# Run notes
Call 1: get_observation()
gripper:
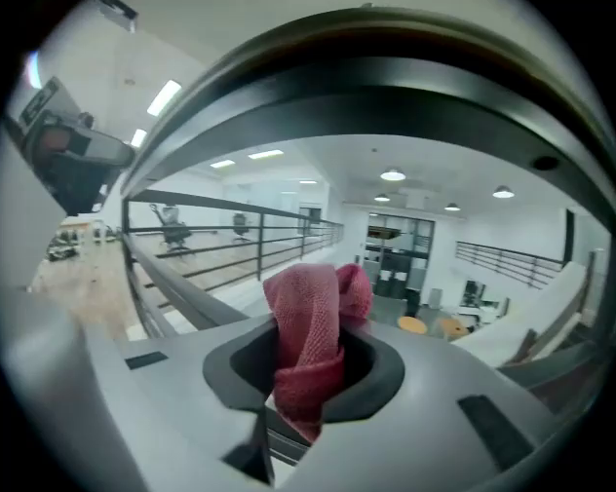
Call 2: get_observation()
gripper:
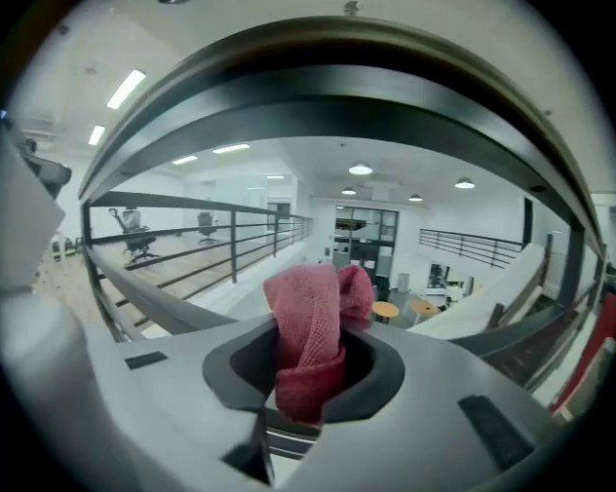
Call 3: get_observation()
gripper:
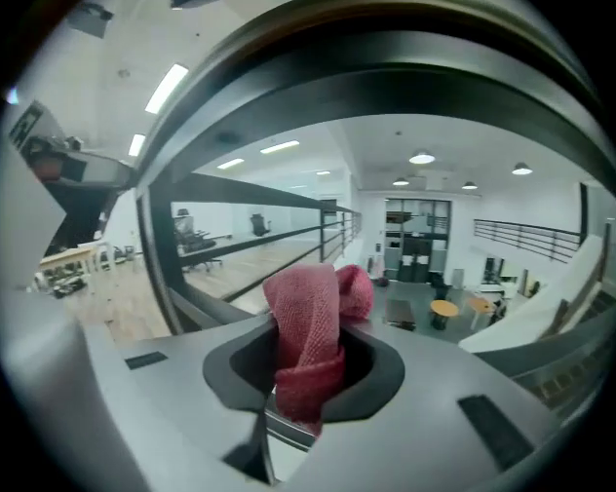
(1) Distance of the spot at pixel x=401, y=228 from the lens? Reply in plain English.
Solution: Measured from the camera, the spot at pixel x=401, y=228 is 716 cm away.
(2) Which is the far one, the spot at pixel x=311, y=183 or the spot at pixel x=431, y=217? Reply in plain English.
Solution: Comparing how far the spot at pixel x=311, y=183 and the spot at pixel x=431, y=217 are from the camera, the farther is the spot at pixel x=431, y=217.
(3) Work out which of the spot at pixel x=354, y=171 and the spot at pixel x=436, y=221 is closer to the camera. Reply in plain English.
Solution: Of the spot at pixel x=354, y=171 and the spot at pixel x=436, y=221, nearest the camera position is the spot at pixel x=354, y=171.
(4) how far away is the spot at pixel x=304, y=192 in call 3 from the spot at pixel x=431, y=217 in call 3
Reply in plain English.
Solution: The Euclidean distance from the spot at pixel x=431, y=217 in call 3 to the spot at pixel x=304, y=192 in call 3 measures 677 cm.
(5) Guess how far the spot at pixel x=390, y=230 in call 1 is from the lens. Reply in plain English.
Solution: The camera is separated from the spot at pixel x=390, y=230 in call 1 by 740 cm.
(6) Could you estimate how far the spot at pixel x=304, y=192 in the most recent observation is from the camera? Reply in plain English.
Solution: The spot at pixel x=304, y=192 in the most recent observation has a depth from the camera of 518 cm.
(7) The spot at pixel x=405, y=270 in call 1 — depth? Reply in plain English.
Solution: From where the picture was taken, the spot at pixel x=405, y=270 in call 1 is about 724 cm away.
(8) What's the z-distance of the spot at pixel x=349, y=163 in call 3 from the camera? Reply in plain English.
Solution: The distance between the lens and the spot at pixel x=349, y=163 in call 3 is 337 cm.
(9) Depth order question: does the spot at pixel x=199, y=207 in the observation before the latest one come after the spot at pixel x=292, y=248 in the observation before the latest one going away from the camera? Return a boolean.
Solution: False
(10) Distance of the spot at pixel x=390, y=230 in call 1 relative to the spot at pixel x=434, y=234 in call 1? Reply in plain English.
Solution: The estimated distance from the spot at pixel x=390, y=230 in call 1 to the spot at pixel x=434, y=234 in call 1 is 237 cm.
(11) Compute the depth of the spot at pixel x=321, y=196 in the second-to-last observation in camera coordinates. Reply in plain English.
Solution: The distance between the lens and the spot at pixel x=321, y=196 in the second-to-last observation is 767 cm.
